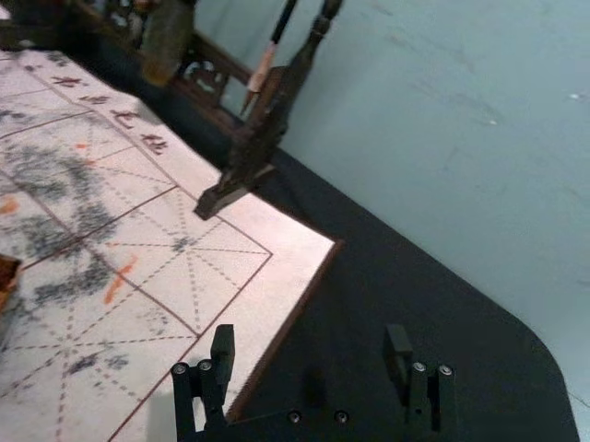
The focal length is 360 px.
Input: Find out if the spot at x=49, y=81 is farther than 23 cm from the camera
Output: yes
